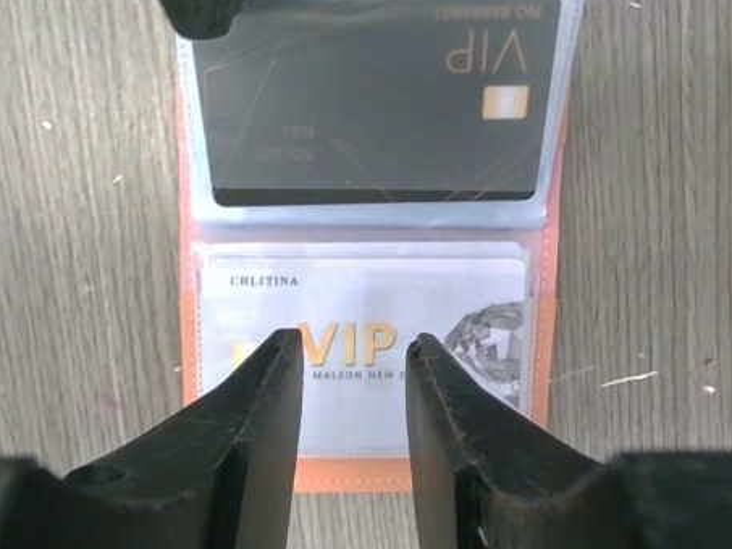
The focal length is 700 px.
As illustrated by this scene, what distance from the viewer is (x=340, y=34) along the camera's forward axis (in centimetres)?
17.1

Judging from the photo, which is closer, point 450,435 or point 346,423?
point 450,435

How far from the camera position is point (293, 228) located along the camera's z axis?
186 mm

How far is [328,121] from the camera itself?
0.179 meters

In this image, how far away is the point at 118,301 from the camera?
19.8 cm

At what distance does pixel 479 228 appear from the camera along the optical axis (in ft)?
0.620

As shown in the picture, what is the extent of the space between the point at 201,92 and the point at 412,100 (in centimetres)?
5.4

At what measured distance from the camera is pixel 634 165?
19.5cm

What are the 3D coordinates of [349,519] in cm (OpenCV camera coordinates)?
(-0.5, 7.4, 21.3)

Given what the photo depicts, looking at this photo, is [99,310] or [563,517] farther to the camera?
[99,310]

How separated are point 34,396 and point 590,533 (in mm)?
197

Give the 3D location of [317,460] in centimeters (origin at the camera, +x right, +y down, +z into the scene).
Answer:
(-1.4, 5.3, 19.9)

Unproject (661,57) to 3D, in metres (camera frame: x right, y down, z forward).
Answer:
(0.081, -0.059, 0.189)

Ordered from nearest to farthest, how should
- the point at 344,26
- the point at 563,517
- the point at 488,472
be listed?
the point at 563,517, the point at 488,472, the point at 344,26

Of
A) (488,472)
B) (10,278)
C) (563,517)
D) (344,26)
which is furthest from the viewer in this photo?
(10,278)

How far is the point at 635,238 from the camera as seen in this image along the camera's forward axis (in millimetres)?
199

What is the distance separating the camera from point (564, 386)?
8.15 inches

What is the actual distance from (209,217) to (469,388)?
0.101 metres

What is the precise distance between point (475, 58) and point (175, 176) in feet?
0.283

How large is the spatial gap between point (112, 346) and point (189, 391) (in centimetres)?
2.7

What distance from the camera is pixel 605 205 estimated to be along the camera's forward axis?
0.646 ft

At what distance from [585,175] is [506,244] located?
31mm

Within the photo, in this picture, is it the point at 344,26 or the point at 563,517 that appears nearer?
the point at 563,517
